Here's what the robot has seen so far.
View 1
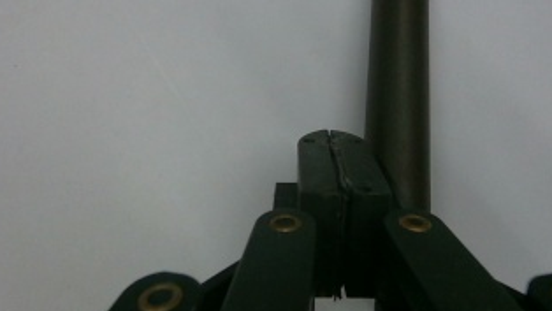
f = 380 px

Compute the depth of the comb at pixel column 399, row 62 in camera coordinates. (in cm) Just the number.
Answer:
11.6
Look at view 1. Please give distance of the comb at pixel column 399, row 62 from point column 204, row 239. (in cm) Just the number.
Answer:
8.1
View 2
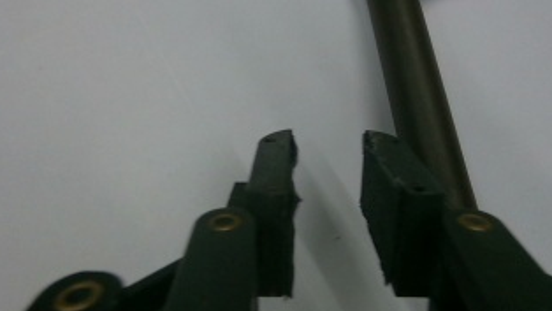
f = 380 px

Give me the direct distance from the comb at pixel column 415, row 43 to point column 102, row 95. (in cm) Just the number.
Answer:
11.3
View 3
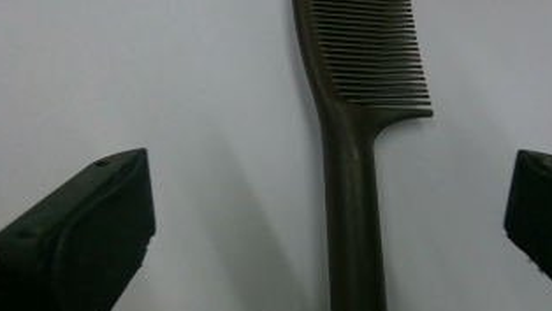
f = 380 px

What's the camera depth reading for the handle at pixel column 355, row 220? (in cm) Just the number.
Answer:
13.2
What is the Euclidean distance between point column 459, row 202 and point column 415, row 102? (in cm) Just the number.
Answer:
4.3
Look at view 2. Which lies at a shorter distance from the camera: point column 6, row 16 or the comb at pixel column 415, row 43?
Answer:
comb at pixel column 415, row 43
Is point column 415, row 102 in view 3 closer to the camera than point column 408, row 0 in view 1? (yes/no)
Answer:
no
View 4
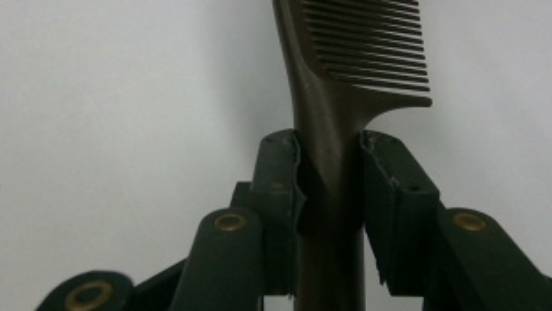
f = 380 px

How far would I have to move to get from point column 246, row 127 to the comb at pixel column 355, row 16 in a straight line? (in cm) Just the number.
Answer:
6.9
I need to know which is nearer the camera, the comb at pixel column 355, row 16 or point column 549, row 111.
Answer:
comb at pixel column 355, row 16
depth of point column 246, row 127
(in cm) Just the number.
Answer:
15.3
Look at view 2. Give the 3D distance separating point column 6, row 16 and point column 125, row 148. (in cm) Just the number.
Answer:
7.5
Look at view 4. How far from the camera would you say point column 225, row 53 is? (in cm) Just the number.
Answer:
15.7
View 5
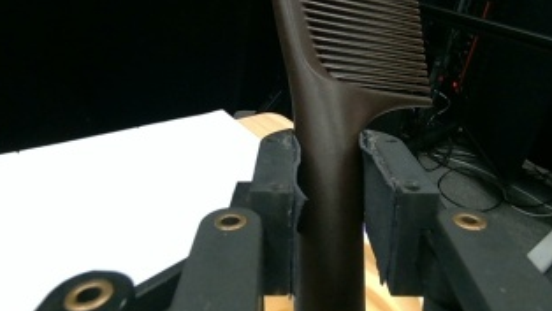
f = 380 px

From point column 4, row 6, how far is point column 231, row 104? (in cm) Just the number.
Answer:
68.3
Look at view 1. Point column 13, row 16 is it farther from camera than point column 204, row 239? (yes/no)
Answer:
yes
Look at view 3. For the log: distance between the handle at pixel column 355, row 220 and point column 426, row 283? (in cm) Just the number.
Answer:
3.8
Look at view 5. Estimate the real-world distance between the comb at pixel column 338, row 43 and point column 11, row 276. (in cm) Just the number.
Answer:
29.5
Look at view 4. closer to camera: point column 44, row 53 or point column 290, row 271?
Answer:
point column 290, row 271
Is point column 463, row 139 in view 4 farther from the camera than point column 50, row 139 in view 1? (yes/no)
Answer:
yes
